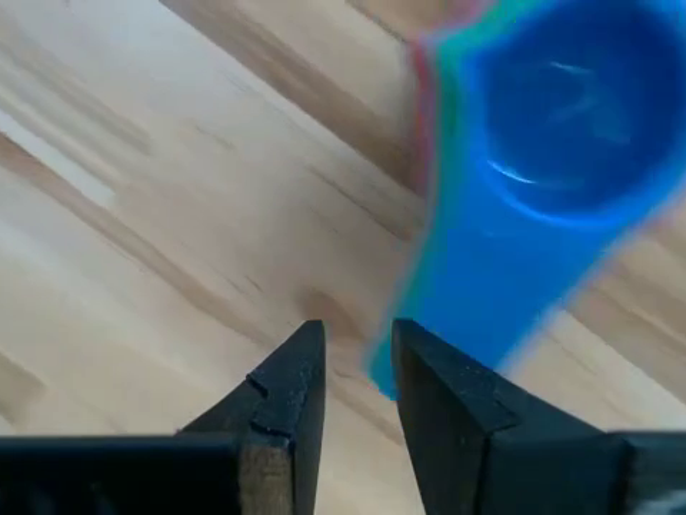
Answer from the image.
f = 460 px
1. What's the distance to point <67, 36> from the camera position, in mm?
193 millimeters
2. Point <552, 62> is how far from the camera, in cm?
12.9 centimeters
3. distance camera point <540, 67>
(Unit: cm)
12.9 centimeters
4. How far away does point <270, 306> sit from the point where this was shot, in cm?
21.1 centimeters
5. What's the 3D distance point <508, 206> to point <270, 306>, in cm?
12.1 centimeters
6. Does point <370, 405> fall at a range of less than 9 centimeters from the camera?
no
